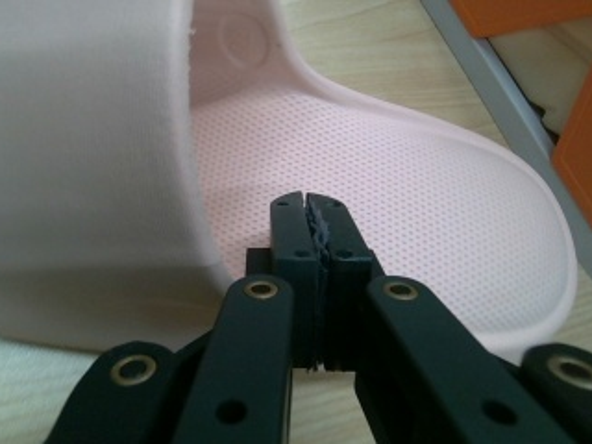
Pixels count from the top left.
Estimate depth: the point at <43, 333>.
3.7 inches

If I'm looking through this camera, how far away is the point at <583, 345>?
6.6 inches

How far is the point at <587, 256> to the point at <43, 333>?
8.1 inches

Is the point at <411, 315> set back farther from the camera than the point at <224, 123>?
no

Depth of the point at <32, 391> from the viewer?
4.0 inches

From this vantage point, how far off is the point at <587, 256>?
7.1 inches

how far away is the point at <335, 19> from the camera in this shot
7.8 inches

